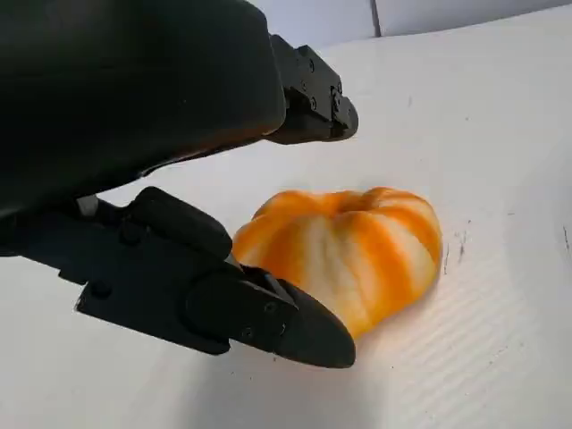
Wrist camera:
farther one between the spot at pixel (505, 318) and the spot at pixel (369, 46): the spot at pixel (369, 46)
camera-to-spot at pixel (374, 351) distance: 16.4 centimeters
the spot at pixel (36, 321) distance from the spot at pixel (369, 46): 44.5 centimeters
the spot at pixel (452, 396) camera depth: 14.1 centimeters
the spot at pixel (368, 408) distance from lens: 14.7 centimeters
the spot at pixel (36, 321) z-depth: 26.0 centimeters
depth reading for the spot at pixel (512, 24): 35.4 centimeters
